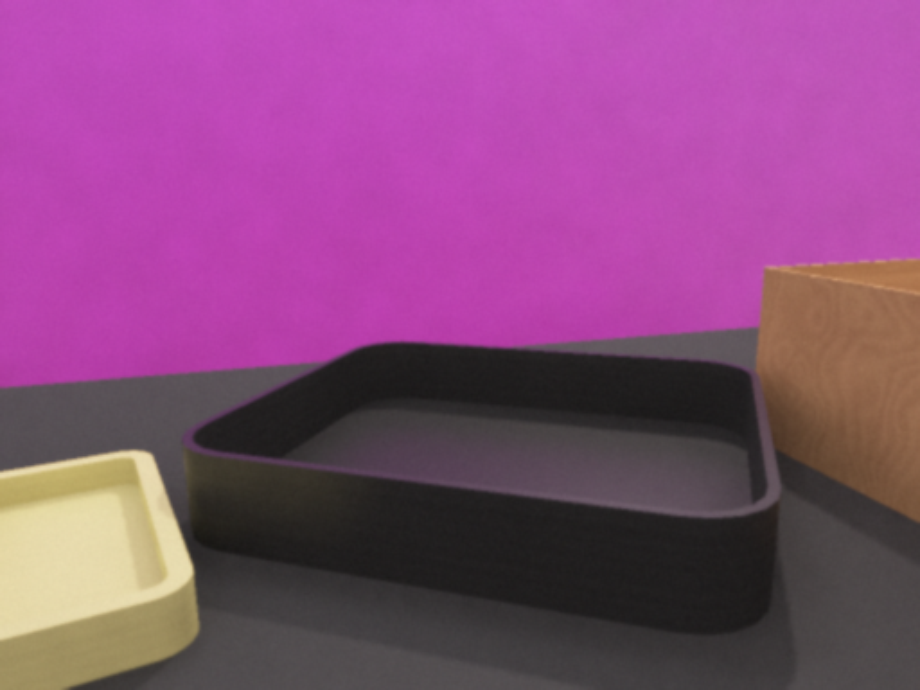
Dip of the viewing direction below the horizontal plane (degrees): 13
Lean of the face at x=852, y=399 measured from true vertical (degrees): 0
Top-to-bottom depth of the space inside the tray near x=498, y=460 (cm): 3
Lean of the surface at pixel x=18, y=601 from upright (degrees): 90
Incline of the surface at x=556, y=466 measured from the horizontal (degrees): 0
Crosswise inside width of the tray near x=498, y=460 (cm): 15
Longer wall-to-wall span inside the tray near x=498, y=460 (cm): 17
